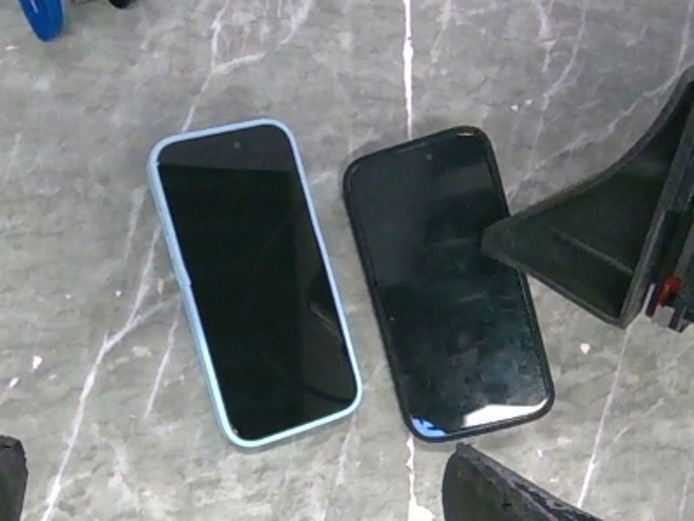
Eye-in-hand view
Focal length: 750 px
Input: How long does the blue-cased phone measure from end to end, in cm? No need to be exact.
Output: 15 cm
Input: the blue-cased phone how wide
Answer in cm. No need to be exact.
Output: 7 cm
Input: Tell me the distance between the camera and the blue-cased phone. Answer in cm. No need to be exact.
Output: 36 cm
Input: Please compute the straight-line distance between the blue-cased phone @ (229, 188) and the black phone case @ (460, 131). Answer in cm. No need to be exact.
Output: 14 cm
